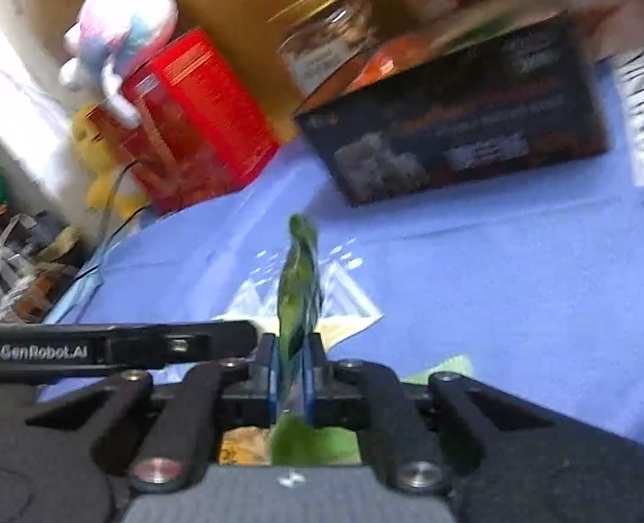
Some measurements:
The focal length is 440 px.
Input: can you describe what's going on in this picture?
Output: a black gripper is holding a shiny green packet over a surface covered with cloth. behind it there are a couple of boxes, a jar and some soft toys, and there's a cluttered area off to the left.
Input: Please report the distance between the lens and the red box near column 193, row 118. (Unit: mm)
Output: 452
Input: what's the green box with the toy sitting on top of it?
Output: the box with the toy on top is actually red, not green.
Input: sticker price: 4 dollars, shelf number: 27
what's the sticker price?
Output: the sticker price is 4 dollars.
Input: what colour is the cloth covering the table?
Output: the cloth is blue.
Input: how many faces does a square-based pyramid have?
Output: a square-based pyramid has five faces.
